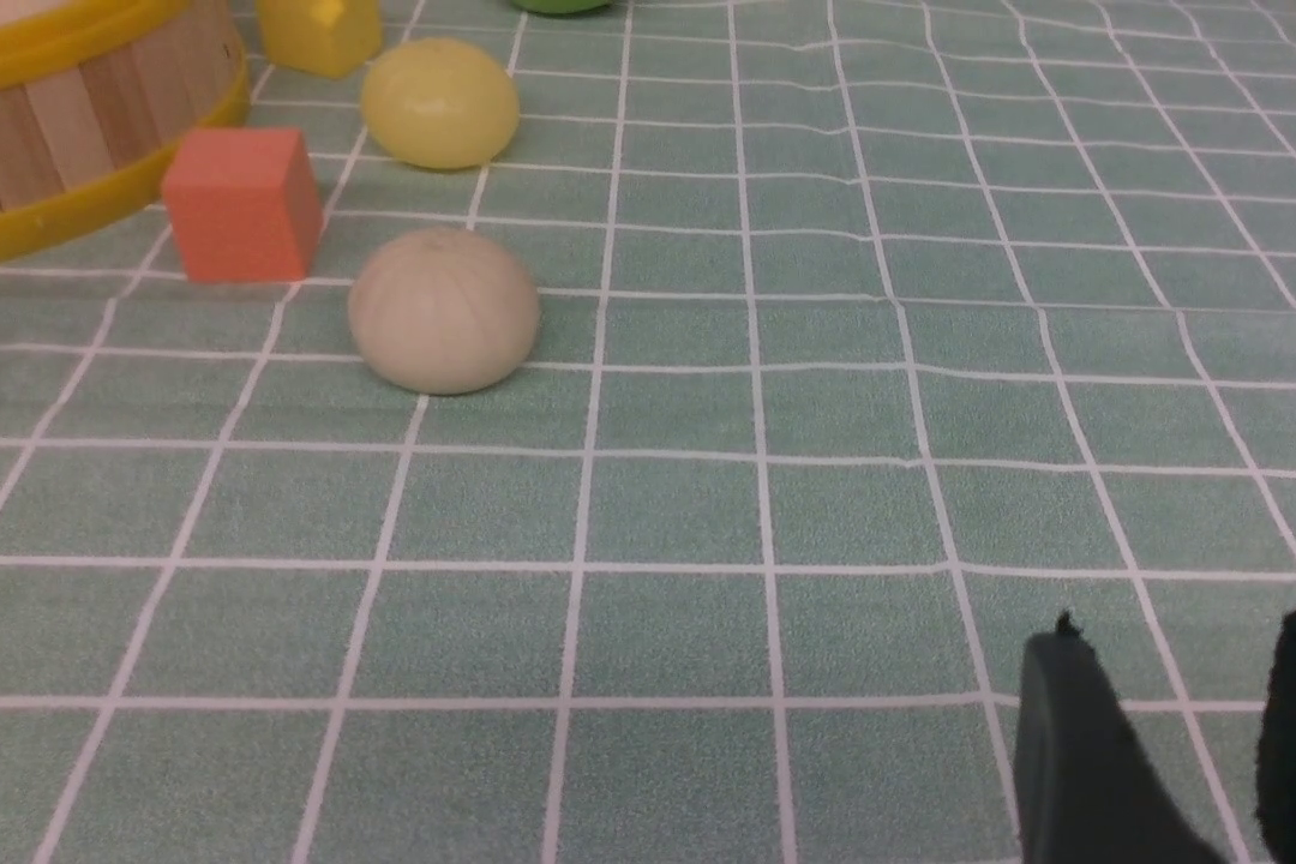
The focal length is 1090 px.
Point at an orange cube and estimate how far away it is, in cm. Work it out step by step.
Location: (241, 193)
Edge pixels: (242, 127), (242, 282)
Span in pixels = 282 − 127 = 155 px
Physical span ≈ 4.9 cm
Distance = focal length × physical span / span in pixels = 1090 × 4.9 / 155 = 34.5 cm
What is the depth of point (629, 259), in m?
0.375
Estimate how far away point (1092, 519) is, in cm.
29.4
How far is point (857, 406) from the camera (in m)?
0.324
